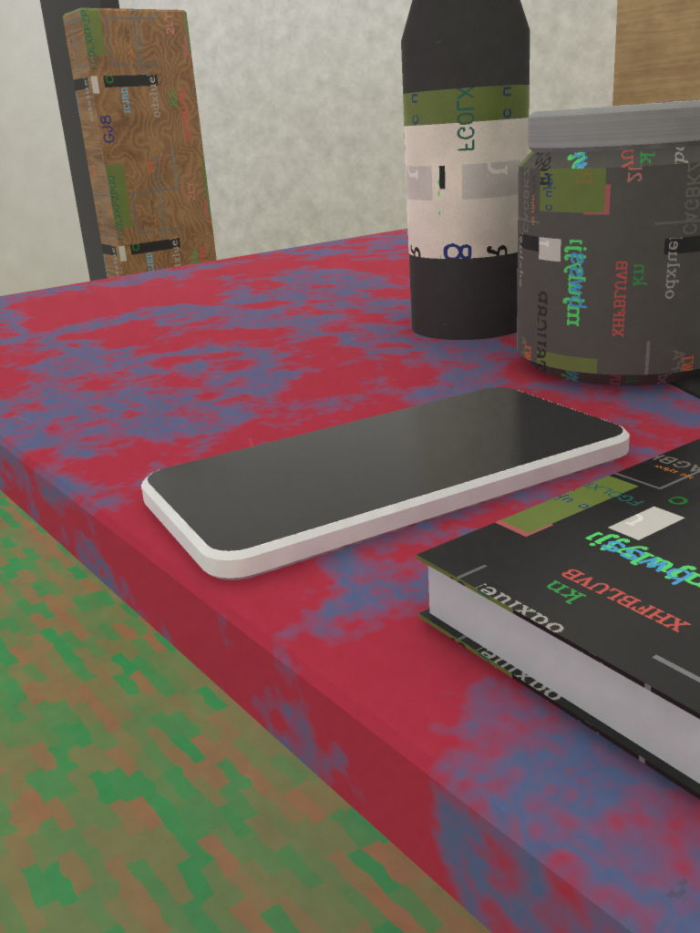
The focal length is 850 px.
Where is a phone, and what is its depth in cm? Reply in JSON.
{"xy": [371, 477], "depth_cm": 24.6}
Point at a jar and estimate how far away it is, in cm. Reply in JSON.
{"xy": [611, 243], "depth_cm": 31.0}
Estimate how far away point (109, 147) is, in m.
1.520
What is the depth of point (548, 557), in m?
0.178
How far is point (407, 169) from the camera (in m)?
0.414
